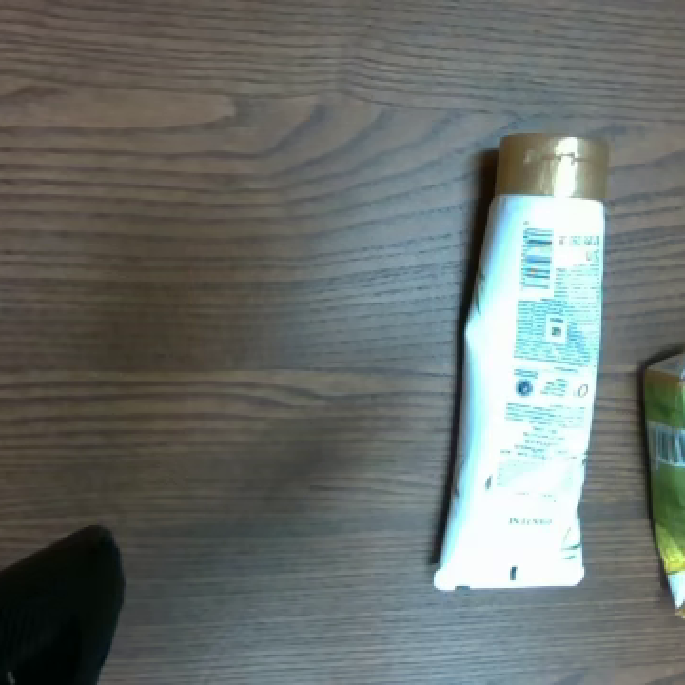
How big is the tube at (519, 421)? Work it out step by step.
Actual span ≈ 20.4 cm
Edges: (508, 586), (540, 136)
Span in pixels = √((540 − 508)² + (586 − 136)²) = 451 px
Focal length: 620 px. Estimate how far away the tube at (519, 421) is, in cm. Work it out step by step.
Depth = focal length × actual span ÷ span in pixels = 620 × 20.4 ÷ 451 = 28.0 cm
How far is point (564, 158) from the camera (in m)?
0.255
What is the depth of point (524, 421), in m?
0.275
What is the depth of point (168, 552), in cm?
28.3
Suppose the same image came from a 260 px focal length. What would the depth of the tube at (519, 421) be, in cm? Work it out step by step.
Depth = focal length × actual span ÷ span in pixels = 260 × 20.4 ÷ 451 = 11.8 cm
